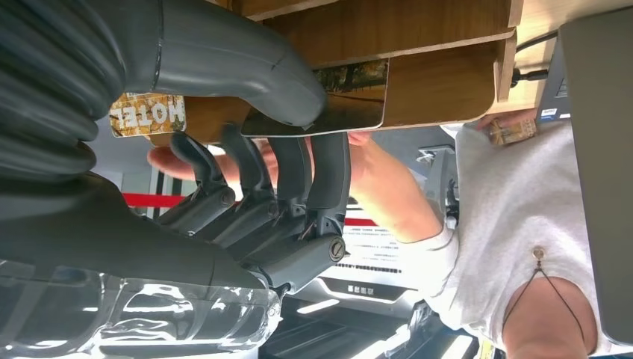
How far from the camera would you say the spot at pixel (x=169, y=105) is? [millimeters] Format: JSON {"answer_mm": 157}
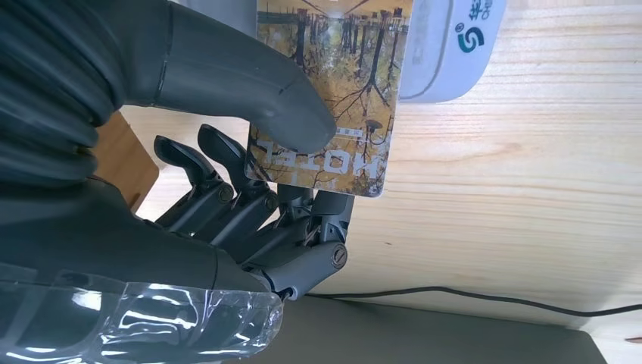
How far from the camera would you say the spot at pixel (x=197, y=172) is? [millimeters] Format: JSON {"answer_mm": 172}
